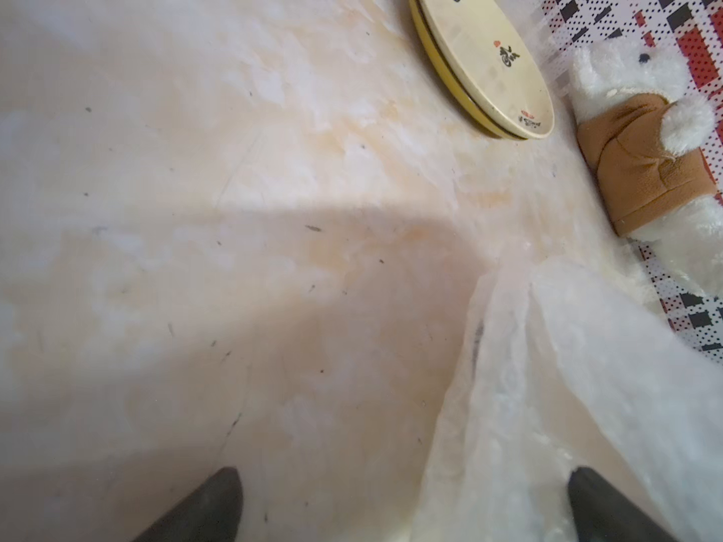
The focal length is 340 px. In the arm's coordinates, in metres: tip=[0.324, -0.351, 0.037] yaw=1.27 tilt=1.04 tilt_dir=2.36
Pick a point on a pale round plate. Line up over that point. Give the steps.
Pale round plate: at (481, 46)
Going straight down, the gripper lands at: (352, 481)
Error right in the picture ≈ 0.087 m
Error up in the picture ≈ 0.276 m
Picture right, in the arm's axes = (cos(yaw), sin(yaw)) = (cos(1.27), sin(1.27)) = (0.296, 0.955)
Picture up, in the arm's axes = (-sin(yaw), cos(yaw)) = (-0.955, 0.296)
Move = error right · picture right + error up · picture up = 0.087 · (0.296, 0.955) + 0.276 · (-0.955, 0.296) = (-0.238, 0.165) m
Goal = tip + move = (0.324, -0.351) + (-0.238, 0.165) = (0.086, -0.186) m
Length of the move = √((-0.238)² + 0.165²) = 0.290 m
Lined up before the move (within 0.02 m)? 0.290 ≥ 0.02, so no
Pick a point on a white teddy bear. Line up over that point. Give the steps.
White teddy bear: at (645, 126)
Going straight down, the gripper lands at: (352, 481)
Error right in the picture ≈ 0.283 m
Error up in the picture ≈ 0.291 m
Picture right, in the arm's axes = (cos(yaw), sin(yaw)) = (cos(1.27), sin(1.27)) = (0.296, 0.955)
Picture up, in the arm's axes = (-sin(yaw), cos(yaw)) = (-0.955, 0.296)
Move = error right · picture right + error up · picture up = 0.283 · (0.296, 0.955) + 0.291 · (-0.955, 0.296) = (-0.194, 0.356) m
Goal = tip + move = (0.324, -0.351) + (-0.194, 0.356) = (0.130, 0.005) m
Length of the move = √((-0.194)² + 0.356²) = 0.405 m
Lined up before the move (within 0.02 m)? 0.405 ≥ 0.02, so no
